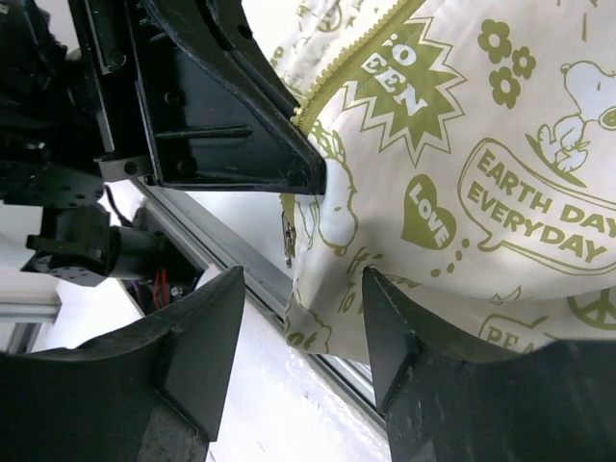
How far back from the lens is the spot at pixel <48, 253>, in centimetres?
34.8
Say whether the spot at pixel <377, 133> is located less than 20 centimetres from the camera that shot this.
yes
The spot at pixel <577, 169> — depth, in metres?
0.170
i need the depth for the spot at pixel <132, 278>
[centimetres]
44.9
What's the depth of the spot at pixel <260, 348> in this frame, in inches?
13.2
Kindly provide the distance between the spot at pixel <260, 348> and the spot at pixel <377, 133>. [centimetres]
25.3
